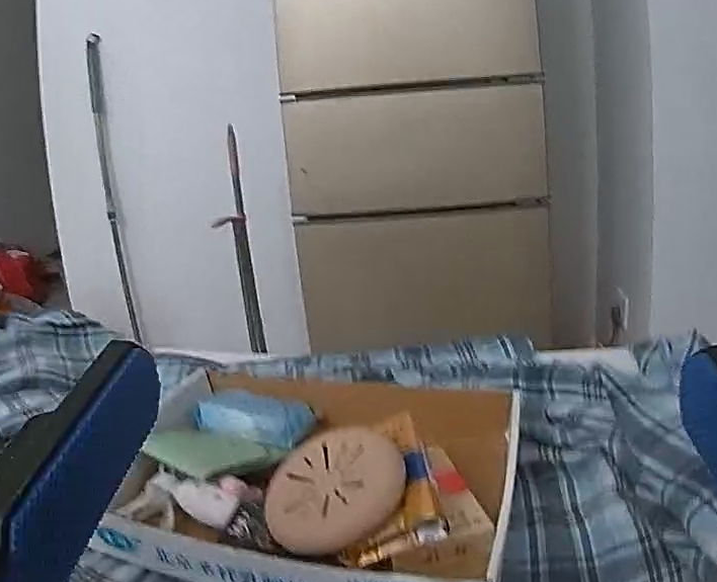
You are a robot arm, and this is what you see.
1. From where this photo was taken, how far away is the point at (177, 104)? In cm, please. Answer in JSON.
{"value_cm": 171.7}
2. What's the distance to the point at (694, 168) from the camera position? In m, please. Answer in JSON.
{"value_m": 1.214}
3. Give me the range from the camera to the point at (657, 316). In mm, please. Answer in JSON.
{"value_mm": 1345}
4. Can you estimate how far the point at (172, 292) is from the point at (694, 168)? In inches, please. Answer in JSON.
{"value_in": 60.1}
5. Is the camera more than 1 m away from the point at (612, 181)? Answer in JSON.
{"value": true}
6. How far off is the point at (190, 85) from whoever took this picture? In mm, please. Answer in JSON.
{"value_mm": 1694}
